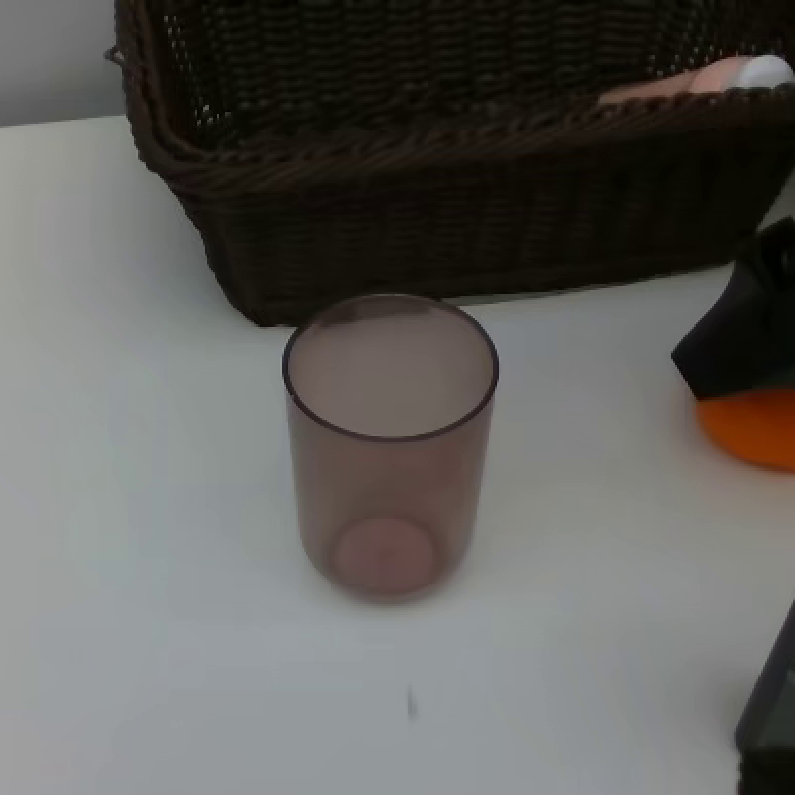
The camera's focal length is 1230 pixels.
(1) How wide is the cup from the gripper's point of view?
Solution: That'd be about 6.4 cm.
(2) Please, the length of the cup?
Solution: My estimate is 10.9 cm.
